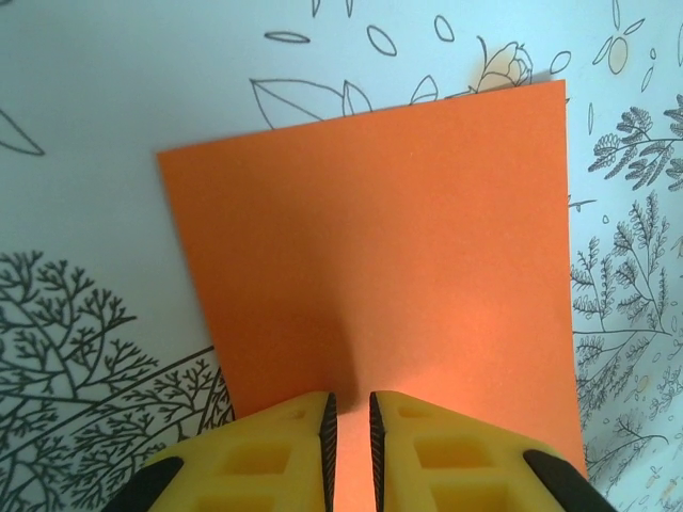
What's the left-right separation from the fingertips to the orange sheet at (380, 250) in centimetres? Return JSON. Use signs: + is right. -> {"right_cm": 0.6}
